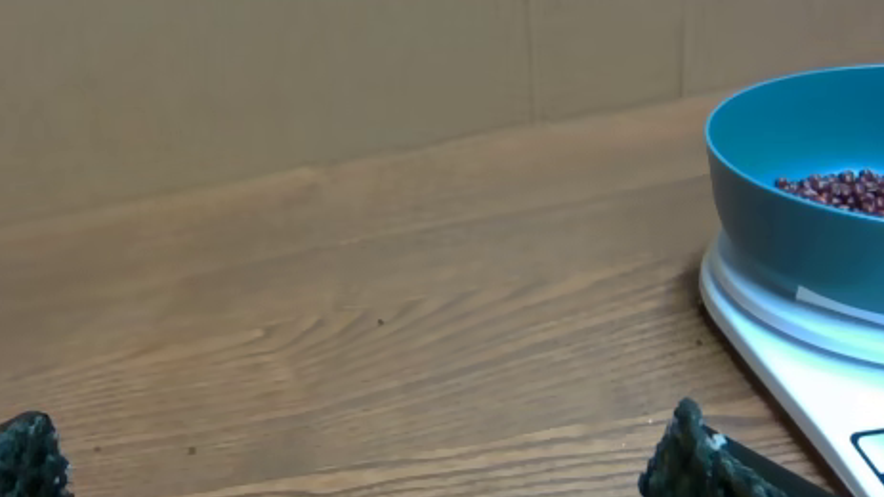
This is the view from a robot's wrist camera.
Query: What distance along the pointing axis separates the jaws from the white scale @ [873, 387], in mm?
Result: about 131 millimeters
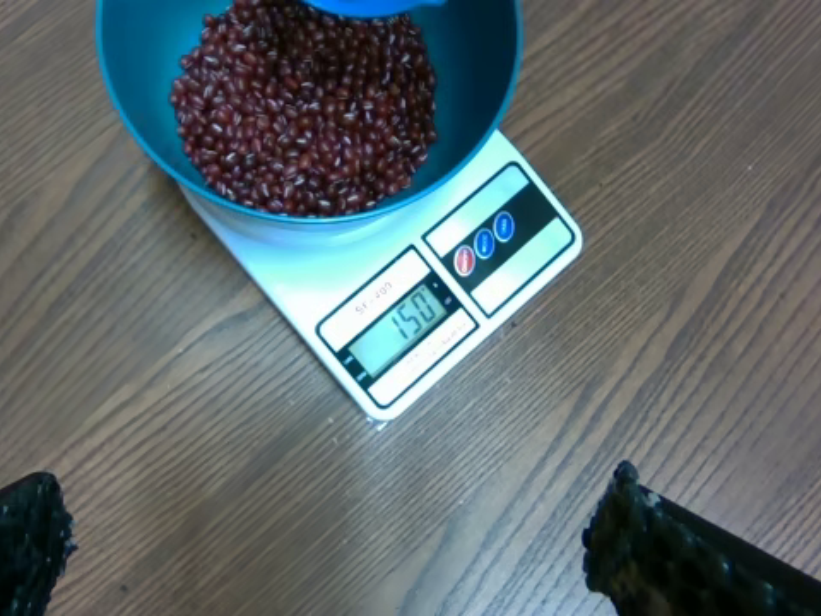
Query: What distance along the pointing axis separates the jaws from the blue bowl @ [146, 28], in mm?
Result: about 199 millimeters
